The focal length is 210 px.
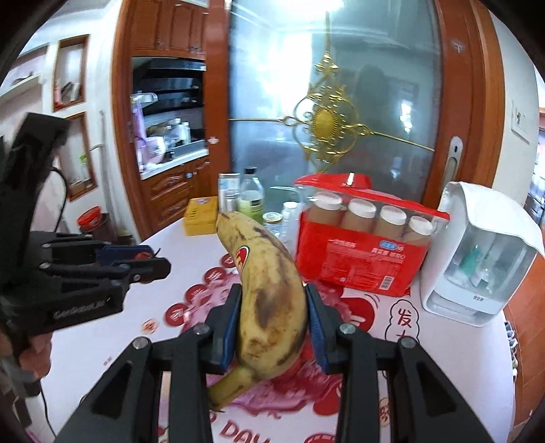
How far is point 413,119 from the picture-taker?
35.2 cm

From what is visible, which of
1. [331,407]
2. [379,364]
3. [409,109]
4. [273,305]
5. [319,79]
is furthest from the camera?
[319,79]

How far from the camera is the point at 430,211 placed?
0.31 m

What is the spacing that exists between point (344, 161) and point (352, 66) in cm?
25.3

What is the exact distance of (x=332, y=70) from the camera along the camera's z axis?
1.232 feet

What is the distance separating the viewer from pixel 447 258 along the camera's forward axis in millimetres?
291

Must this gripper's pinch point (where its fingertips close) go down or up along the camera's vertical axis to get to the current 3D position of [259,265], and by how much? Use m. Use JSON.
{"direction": "up", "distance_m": 0.020}

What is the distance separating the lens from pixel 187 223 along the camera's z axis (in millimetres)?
575

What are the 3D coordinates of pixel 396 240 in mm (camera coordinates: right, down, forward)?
(228, 11, 338)

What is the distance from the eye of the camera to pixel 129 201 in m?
1.06

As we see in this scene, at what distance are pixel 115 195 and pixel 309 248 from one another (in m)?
1.46

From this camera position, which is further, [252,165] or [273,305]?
[252,165]

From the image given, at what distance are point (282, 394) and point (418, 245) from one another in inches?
13.55

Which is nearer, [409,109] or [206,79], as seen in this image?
[409,109]

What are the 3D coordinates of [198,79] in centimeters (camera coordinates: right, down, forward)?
(-79.8, -165.7, 166.7)

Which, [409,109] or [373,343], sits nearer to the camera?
[373,343]

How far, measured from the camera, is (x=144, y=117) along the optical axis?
133.0 cm

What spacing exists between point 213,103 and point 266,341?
0.67 m

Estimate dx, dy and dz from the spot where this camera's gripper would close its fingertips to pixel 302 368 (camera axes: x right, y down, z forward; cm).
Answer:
(4.5, 17.2, 14.6)

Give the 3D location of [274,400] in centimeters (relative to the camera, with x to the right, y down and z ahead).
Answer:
(0.1, 21.2, 20.3)

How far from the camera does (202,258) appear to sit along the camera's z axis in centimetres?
51.2

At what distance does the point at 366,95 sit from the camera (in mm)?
375

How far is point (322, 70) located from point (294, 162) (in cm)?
27.6

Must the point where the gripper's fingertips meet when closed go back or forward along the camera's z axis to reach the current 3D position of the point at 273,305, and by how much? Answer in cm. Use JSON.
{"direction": "back", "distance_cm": 3.9}

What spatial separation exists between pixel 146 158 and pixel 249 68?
1.04m

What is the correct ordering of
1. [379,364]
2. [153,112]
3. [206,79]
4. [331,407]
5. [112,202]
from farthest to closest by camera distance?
1. [153,112]
2. [112,202]
3. [206,79]
4. [331,407]
5. [379,364]

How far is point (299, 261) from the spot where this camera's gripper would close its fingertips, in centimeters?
32.9
